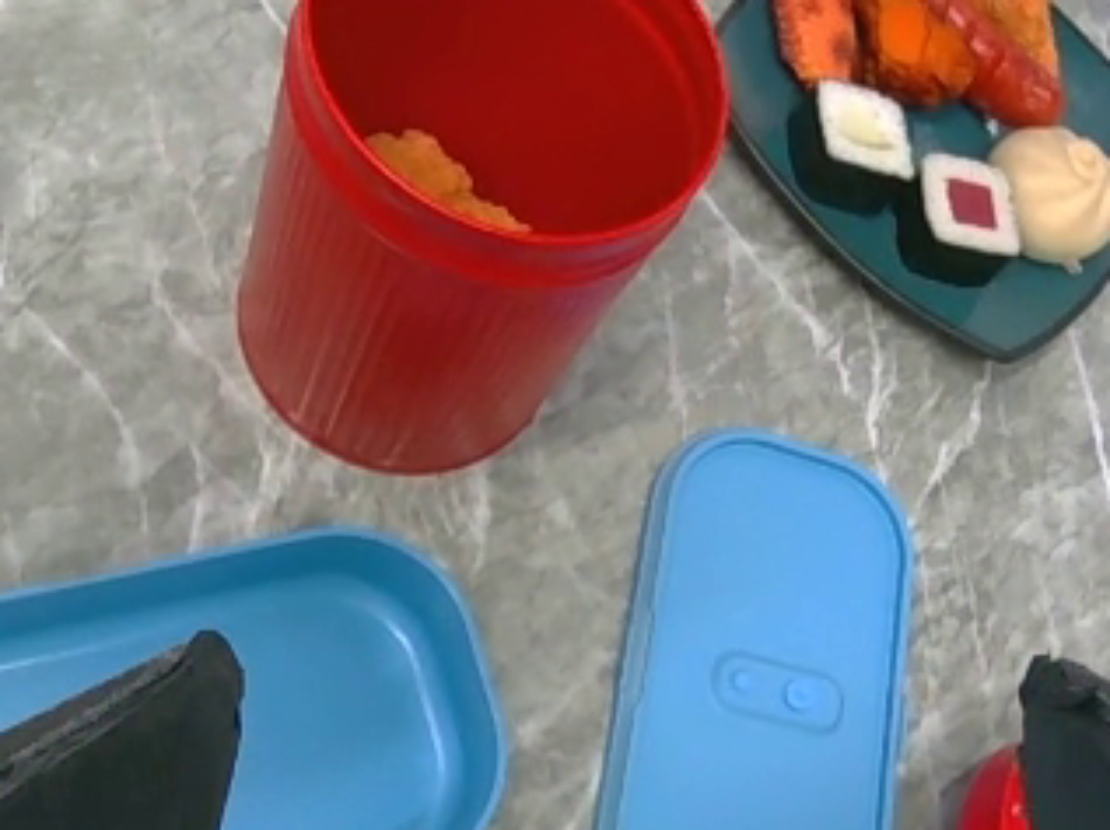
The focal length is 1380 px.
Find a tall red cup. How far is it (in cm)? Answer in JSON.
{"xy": [484, 12], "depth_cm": 38.3}
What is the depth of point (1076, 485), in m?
0.549
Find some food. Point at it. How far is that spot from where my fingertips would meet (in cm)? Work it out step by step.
Where the fingertips would meet: at (623, 683), depth ≈ 14.9 cm
Food: at (1069, 194), depth ≈ 53.6 cm
Ahead = object depth − fingertip depth = 53.6 − 14.9 = 38.7 cm
Right of the fingertips ≈ 15.9 cm
Down from the fingertips ≈ -14.5 cm
Total distance = √(ahead² + right² + down²) = √(38.7² + 15.9² + (-14.5)²) = 44.3 cm
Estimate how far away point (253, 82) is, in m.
0.470
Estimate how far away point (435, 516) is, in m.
0.444
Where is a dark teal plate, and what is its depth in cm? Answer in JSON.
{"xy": [1006, 316], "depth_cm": 53.7}
